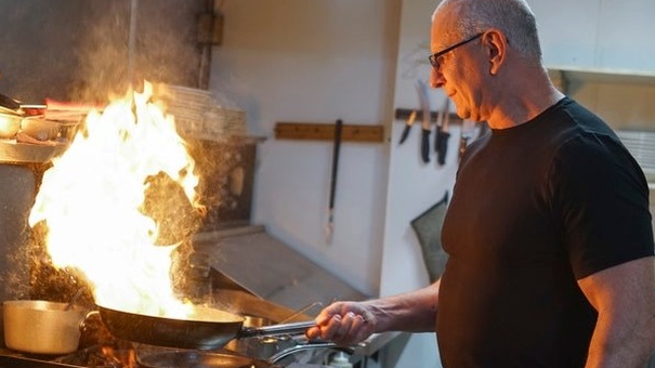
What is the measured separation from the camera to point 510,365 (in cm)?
185

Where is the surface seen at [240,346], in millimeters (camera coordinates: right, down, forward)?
(-242, 456, 2647)

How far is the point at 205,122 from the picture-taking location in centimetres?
373

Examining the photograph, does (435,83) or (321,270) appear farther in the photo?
(321,270)

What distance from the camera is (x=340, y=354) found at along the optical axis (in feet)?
11.3

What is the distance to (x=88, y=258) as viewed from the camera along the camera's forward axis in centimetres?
245

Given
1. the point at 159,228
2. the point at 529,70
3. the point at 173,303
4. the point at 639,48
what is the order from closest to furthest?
the point at 529,70, the point at 173,303, the point at 159,228, the point at 639,48

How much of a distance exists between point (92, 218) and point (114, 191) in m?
0.11

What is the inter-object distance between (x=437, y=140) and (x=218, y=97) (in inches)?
38.6

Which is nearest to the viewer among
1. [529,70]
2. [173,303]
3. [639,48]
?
[529,70]

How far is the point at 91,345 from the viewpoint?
2.40 meters

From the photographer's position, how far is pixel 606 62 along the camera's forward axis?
4.23 meters

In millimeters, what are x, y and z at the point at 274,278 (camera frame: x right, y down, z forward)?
(-214, 382, 3818)

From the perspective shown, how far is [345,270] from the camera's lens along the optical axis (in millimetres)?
4441

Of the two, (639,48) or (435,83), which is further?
(639,48)

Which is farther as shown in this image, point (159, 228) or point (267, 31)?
point (267, 31)

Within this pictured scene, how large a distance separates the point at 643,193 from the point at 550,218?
17cm

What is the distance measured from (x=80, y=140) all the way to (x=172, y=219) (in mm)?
920

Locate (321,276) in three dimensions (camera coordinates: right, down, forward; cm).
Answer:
(-3, 41, 423)

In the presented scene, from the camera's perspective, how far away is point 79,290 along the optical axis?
2520mm

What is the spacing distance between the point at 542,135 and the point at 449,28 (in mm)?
319

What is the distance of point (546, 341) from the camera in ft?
5.93

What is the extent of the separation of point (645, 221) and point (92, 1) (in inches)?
94.7
